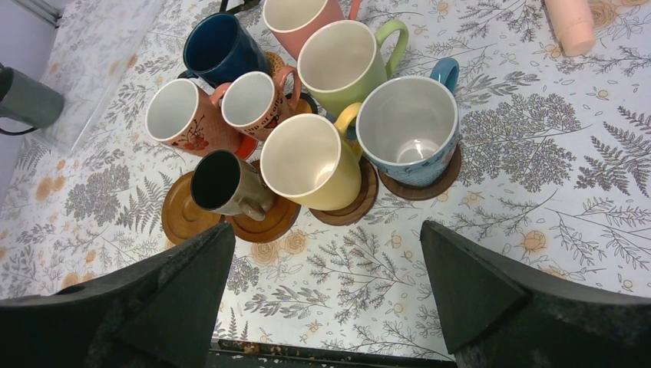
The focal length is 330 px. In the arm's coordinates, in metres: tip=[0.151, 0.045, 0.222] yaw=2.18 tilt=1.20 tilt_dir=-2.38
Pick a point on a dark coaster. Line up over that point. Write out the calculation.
Dark coaster: pixel (414, 193)
Spot straight below the gripper: (407, 262)
Error right in the picture ≈ 0.013 m
Error up in the picture ≈ 0.071 m
Picture right, in the arm's axes = (cos(yaw), sin(yaw)) = (cos(2.18), sin(2.18)) = (-0.572, 0.820)
Picture up, in the arm's axes = (-sin(yaw), cos(yaw)) = (-0.820, -0.572)
Move = error right · picture right + error up · picture up = 0.013 · (-0.572, 0.820) + 0.071 · (-0.820, -0.572) = (-0.066, -0.030) m
New position = tip + move = (0.151, 0.045) + (-0.066, -0.030) = (0.085, 0.015) m
Length of the move = √((-0.066)² + (-0.030)²) = 0.072 m
Lined up before the move (within 0.02 m)? 0.072 ≥ 0.02, so no
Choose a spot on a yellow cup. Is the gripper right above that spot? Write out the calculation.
Yellow cup: pixel (308, 159)
Spot straight below the gripper: (407, 262)
Error right in the picture ≈ -0.091 m
Error up in the picture ≈ 0.110 m
Picture right, in the arm's axes = (cos(yaw), sin(yaw)) = (cos(2.18), sin(2.18)) = (-0.572, 0.820)
Picture up, in the arm's axes = (-sin(yaw), cos(yaw)) = (-0.820, -0.572)
Move = error right · picture right + error up · picture up = -0.091 · (-0.572, 0.820) + 0.110 · (-0.820, -0.572) = (-0.038, -0.138) m
New position = tip + move = (0.151, 0.045) + (-0.038, -0.138) = (0.113, -0.093) m
Length of the move = √((-0.038)² + (-0.138)²) = 0.143 m
Lined up (within 0.02 m)? 0.143 ≥ 0.02, so no
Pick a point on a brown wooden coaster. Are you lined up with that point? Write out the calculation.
Brown wooden coaster: pixel (340, 218)
Spot straight below the gripper: (407, 262)
Error right in the picture ≈ -0.071 m
Error up in the picture ≈ 0.051 m
Picture right, in the arm's axes = (cos(yaw), sin(yaw)) = (cos(2.18), sin(2.18)) = (-0.572, 0.820)
Picture up, in the arm's axes = (-sin(yaw), cos(yaw)) = (-0.820, -0.572)
Move = error right · picture right + error up · picture up = -0.071 · (-0.572, 0.820) + 0.051 · (-0.820, -0.572) = (-0.001, -0.087) m
New position = tip + move = (0.151, 0.045) + (-0.001, -0.087) = (0.150, -0.042) m
Length of the move = √((-0.001)² + (-0.087)²) = 0.087 m
Lined up (within 0.02 m)? 0.087 ≥ 0.02, so no
